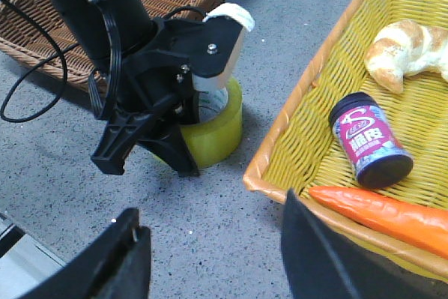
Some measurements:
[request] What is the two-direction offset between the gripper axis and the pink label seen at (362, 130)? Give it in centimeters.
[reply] 13.2 cm to the right, 4.3 cm down
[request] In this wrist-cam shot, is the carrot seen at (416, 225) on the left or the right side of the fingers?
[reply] Right
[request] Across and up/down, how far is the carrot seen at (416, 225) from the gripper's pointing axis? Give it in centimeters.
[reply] 15.2 cm to the right, 9.1 cm down
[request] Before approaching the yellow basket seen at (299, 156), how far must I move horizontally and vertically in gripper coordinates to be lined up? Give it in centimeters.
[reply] 7.9 cm to the right, 6.7 cm down
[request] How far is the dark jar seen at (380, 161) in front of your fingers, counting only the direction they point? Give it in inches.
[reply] 7.0 in
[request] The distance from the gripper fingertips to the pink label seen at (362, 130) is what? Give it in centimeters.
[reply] 25.0 cm
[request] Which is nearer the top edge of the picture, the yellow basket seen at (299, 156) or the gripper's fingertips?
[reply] The yellow basket seen at (299, 156)
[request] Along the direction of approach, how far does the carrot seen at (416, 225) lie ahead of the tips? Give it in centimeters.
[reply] 13.7 cm
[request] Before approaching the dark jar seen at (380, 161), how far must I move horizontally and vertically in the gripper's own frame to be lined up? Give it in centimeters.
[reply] 13.8 cm to the right, 5.9 cm down
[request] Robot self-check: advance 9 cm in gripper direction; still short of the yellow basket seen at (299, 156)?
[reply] Yes
